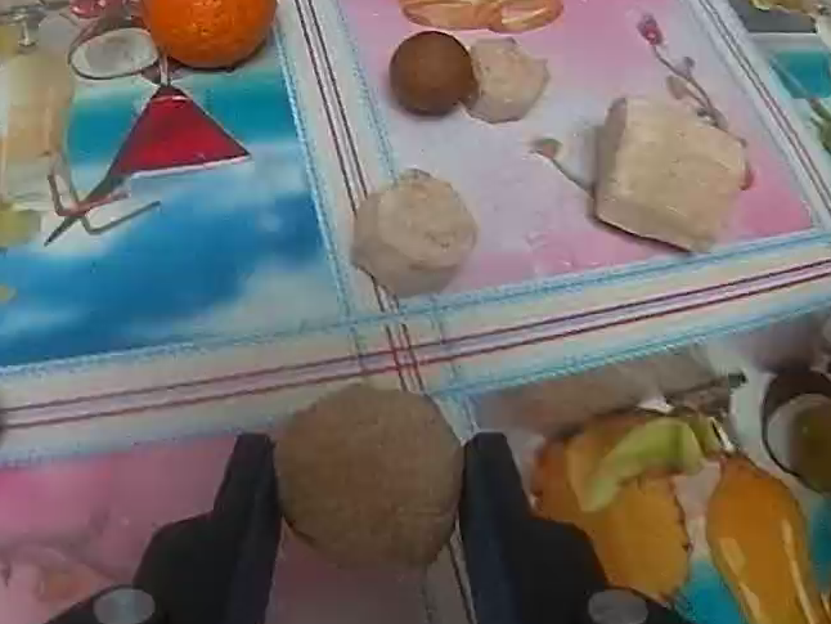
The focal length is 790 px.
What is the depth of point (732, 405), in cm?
17.2
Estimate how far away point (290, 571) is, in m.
0.141
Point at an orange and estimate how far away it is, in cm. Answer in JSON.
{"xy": [210, 3], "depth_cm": 18.3}
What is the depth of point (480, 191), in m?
0.195
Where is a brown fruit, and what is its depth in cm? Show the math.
Position in the image: (431, 72)
Opposite edges: (419, 34), (443, 114)
Apparent size = √((443 − 419)² + (114 − 34)²) = 84 px
Physical size ≈ 2.1 cm
Distance = focal length × physical size ÷ apparent size = 790 × 2.1 ÷ 84 = 19.8 cm
